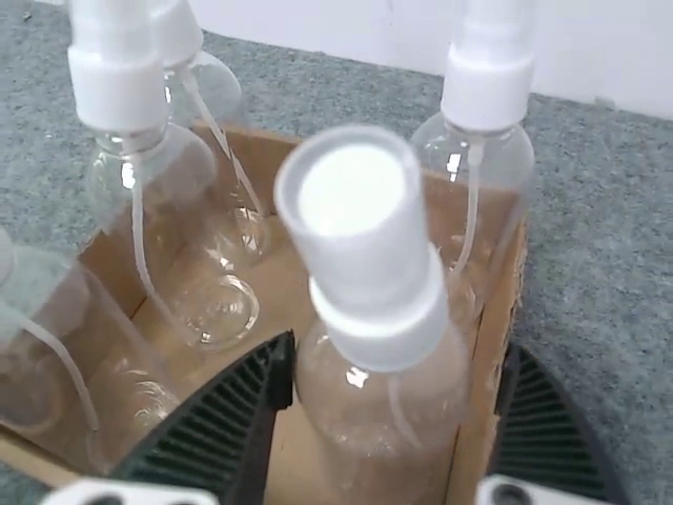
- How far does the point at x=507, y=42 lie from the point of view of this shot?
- 12.4 cm.
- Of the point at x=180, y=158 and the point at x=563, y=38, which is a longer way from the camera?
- The point at x=563, y=38.
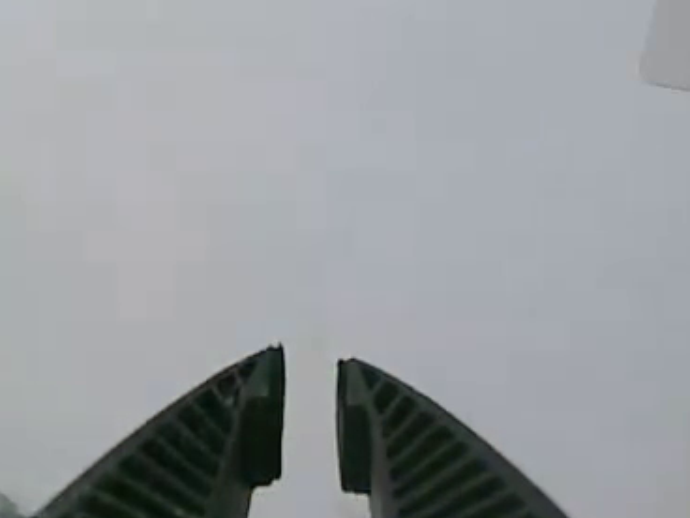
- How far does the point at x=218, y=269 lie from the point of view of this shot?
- 55.8 cm.
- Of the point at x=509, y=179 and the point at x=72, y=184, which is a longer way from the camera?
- The point at x=72, y=184.
